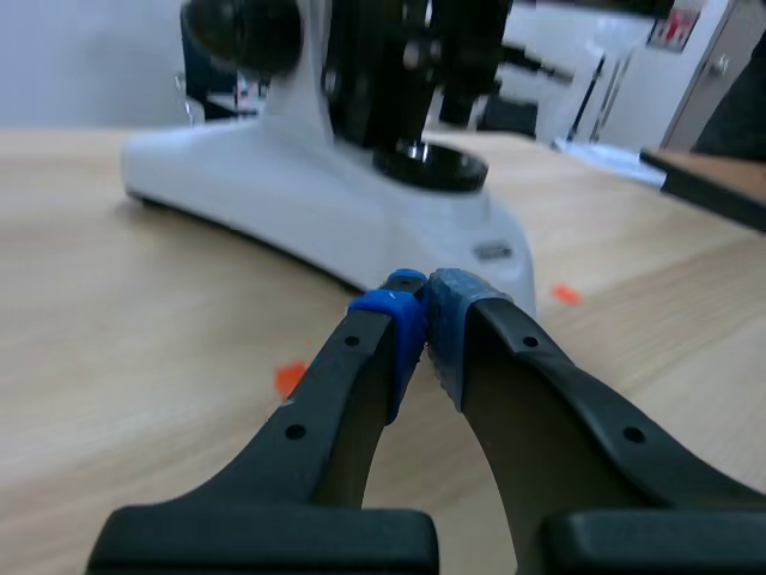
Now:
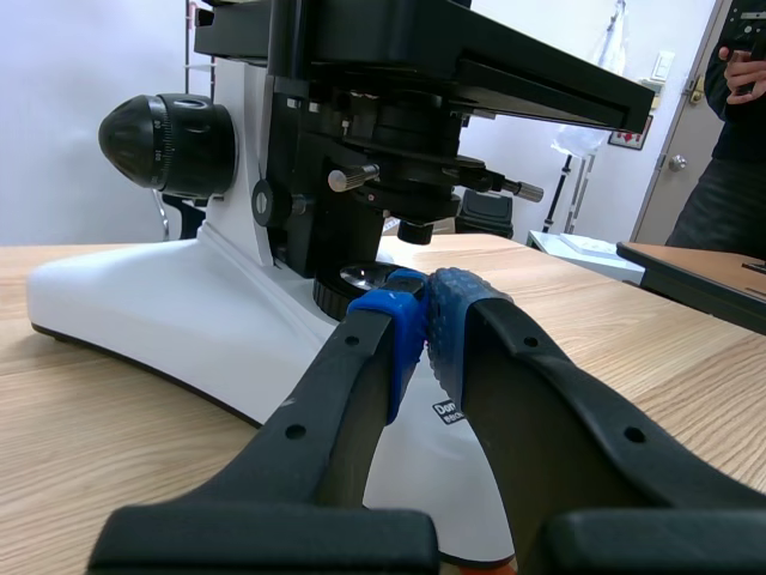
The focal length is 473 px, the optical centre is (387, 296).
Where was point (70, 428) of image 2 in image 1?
[177, 268]
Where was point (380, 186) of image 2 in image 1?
[438, 66]
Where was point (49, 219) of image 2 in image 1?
[75, 111]
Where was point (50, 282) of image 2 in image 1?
[142, 152]
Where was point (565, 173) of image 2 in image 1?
[596, 78]
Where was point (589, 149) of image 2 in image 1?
[625, 50]
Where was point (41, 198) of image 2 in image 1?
[65, 88]
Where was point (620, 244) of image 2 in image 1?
[644, 153]
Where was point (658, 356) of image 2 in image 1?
[662, 248]
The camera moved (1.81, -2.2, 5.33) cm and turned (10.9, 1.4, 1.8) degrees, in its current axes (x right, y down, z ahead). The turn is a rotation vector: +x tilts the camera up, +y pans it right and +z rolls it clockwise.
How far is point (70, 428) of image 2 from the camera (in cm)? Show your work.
In image 1: (177, 268)
Lens distortion: small
Corrected for the turn = (177, 268) rotated by (-10.9, -1.4, -1.8) degrees = (162, 366)
Disparity in x = 162 − 70 = 92 px
Pixels from centre = 162 − 387 = -225 px
Depth = (focal length × move right − pixels from centre × move ahead) ÷ disparity = (473 × 1.81 − (-225) × 5.33) ÷ 92 = (856.13 − (-1199.25)) ÷ 92 = 2055.38 ÷ 92 = 22.3 cm
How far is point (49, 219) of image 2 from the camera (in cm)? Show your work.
In image 1: (75, 111)
Lens distortion: small
Corrected for the turn = (75, 111) rotated by (-10.9, -1.4, -1.8) degrees = (71, 216)
Disparity in x = 71 − 49 = 22 px
Pixels from centre = 71 − 387 = -316 px
Depth = (focal length × move right − pixels from centre × move ahead) ÷ disparity = (473 × 1.81 − (-316) × 5.33) ÷ 22 = (856.13 − (-1684.28)) ÷ 22 = 2540.41 ÷ 22 = 115.5 cm
